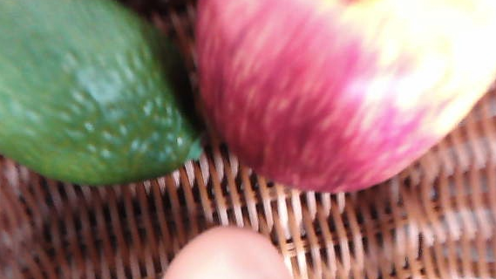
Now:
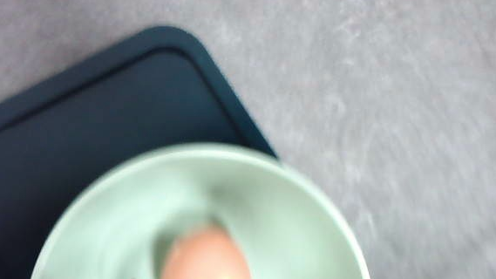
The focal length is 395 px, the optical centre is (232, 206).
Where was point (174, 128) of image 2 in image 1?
out of view
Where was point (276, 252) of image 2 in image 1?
out of view
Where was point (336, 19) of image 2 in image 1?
out of view
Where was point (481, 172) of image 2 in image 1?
out of view
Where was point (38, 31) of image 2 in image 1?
out of view
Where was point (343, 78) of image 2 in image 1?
out of view
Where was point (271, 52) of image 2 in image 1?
out of view
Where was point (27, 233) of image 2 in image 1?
out of view
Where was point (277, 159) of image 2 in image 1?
out of view
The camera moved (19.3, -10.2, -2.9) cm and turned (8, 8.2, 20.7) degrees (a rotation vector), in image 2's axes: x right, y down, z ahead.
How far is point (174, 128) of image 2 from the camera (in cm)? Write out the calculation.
In image 1: out of view, so can't triangulate
Depth by eye ≈ 22.9 cm
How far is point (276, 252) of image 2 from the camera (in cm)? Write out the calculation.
In image 1: out of view, so can't triangulate
Depth by eye ≈ 20.9 cm
